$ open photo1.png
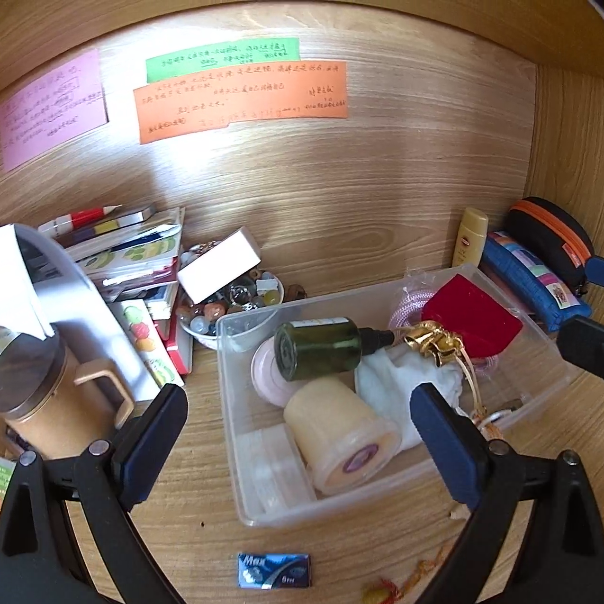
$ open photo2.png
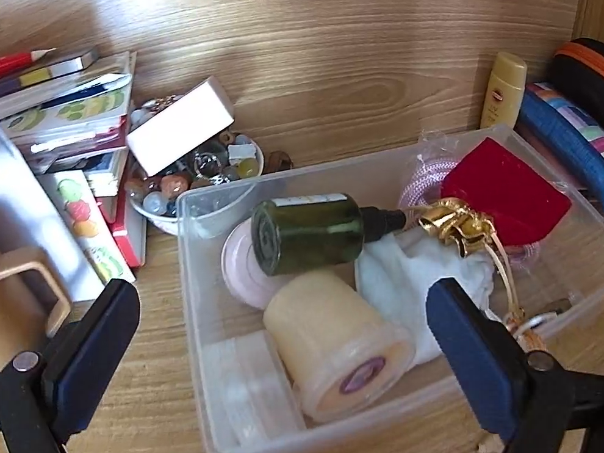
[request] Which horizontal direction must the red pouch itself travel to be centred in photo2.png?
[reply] left
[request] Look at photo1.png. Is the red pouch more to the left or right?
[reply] right
